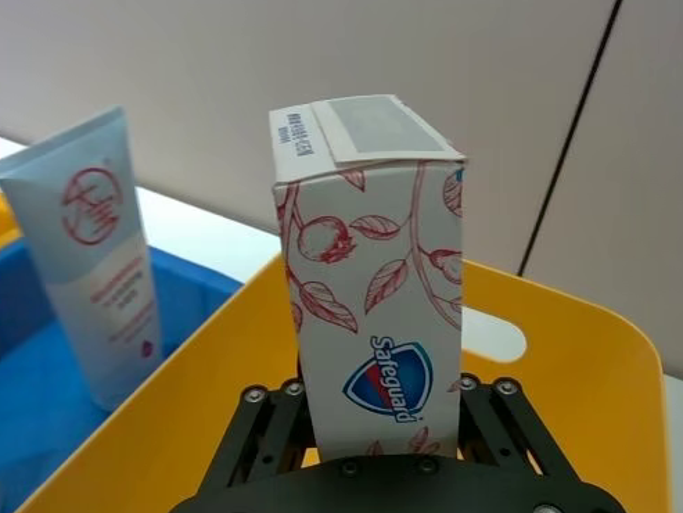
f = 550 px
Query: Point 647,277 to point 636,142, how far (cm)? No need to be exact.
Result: 10 centimetres
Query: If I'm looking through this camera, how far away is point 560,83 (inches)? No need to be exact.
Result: 14 inches
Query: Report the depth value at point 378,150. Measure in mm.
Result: 110 millimetres
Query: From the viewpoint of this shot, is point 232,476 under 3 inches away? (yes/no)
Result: no
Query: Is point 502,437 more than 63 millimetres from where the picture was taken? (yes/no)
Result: yes
